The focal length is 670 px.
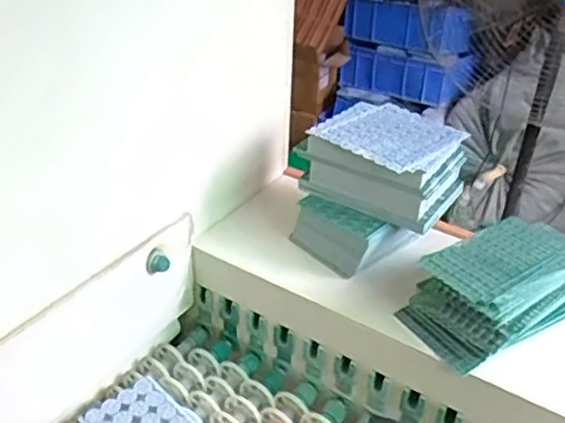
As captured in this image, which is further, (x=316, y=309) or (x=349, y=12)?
(x=349, y=12)

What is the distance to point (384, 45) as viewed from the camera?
2.71 meters

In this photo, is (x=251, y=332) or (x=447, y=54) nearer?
(x=251, y=332)

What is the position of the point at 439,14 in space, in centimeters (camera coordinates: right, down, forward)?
(57.8, -72.5, 250.2)

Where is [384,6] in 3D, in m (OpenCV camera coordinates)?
(0.397, -0.797, 2.632)

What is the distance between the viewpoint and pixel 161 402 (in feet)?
2.11

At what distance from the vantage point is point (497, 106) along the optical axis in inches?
99.47

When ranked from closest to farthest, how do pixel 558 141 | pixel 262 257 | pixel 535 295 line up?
pixel 535 295
pixel 262 257
pixel 558 141

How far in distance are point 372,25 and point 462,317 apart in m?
2.30

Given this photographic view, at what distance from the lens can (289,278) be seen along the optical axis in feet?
2.21

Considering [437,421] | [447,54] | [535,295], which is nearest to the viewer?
[535,295]

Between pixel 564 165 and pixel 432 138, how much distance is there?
1963 millimetres

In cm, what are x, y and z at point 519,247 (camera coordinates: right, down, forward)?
(20.9, 3.2, 60.2)

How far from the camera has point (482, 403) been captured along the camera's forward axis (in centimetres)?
58.2

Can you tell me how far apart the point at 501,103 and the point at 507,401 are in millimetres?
2099

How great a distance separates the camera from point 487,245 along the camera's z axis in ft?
2.00

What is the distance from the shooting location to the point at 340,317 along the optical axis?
2.079 ft

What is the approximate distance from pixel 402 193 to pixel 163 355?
1.016 feet

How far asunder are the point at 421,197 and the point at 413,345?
13.4 centimetres

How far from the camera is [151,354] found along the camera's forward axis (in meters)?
0.72

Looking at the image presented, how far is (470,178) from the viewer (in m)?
2.50

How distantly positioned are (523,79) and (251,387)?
2.23 metres

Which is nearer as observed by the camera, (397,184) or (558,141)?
(397,184)
